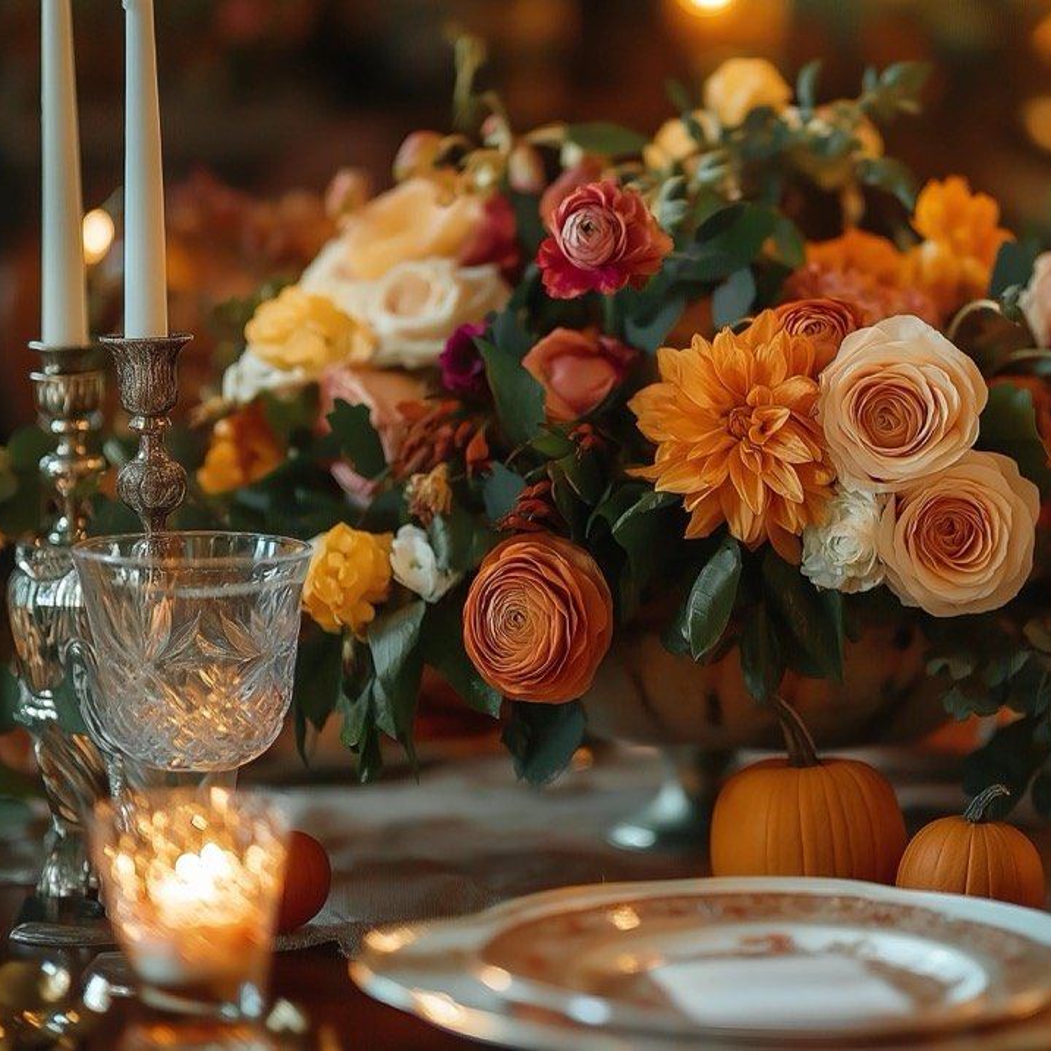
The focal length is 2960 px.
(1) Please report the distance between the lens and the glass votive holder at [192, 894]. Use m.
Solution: 1.08 m
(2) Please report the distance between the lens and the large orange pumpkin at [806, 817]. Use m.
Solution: 1.27 m
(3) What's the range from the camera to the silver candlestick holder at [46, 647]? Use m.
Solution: 1.29 m
